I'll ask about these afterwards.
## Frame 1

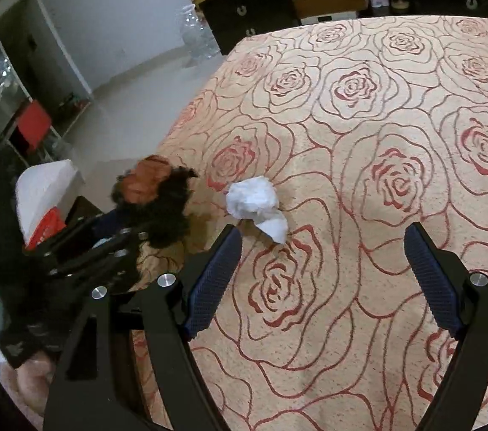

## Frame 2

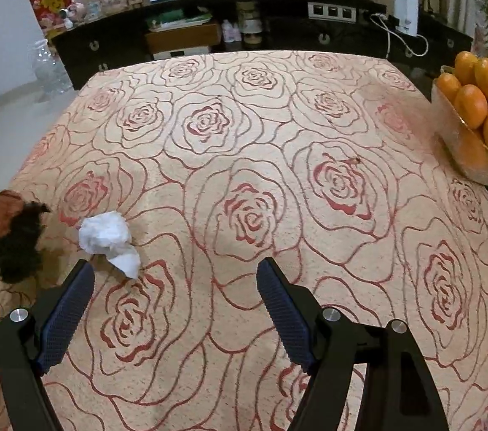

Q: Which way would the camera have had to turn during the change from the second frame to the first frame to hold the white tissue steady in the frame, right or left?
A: right
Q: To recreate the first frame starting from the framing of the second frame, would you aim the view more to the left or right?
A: left
